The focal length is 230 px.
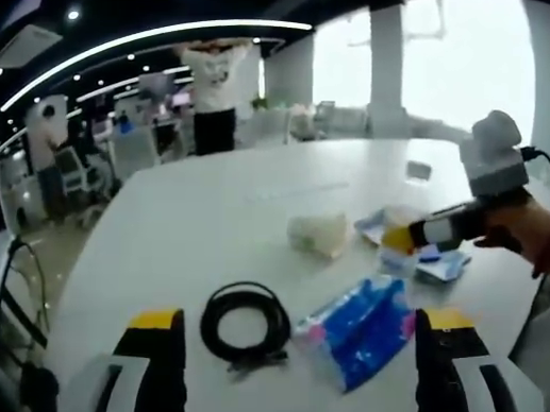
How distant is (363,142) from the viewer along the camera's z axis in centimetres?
119.0

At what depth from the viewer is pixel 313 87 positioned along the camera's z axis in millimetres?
4075

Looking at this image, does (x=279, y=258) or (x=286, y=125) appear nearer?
(x=279, y=258)

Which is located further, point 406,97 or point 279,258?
point 406,97

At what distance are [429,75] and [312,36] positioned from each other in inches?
114.83

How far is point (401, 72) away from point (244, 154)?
2.486 metres

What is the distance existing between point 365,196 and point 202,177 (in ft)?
1.723

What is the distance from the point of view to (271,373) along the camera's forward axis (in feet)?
0.605

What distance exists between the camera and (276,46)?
15.736ft

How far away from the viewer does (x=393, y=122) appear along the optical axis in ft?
4.685

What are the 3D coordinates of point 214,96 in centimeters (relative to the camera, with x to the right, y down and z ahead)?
(-55.0, -96.4, 177.3)

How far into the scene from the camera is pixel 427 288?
25.7cm

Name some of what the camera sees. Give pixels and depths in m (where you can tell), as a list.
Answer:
- crumpled white wrapper [318,234]: 0.332 m
- bench [215,211]: 0.511 m
- blue tissue pack [359,330]: 0.194 m
- coiled black cable [245,325]

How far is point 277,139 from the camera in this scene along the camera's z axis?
228.8 cm

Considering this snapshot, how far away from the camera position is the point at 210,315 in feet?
0.801

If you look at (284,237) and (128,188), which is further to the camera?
(128,188)

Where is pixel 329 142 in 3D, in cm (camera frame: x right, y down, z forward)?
(28.9, -34.7, 117.1)

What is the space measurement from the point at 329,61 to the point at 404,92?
6.200 ft
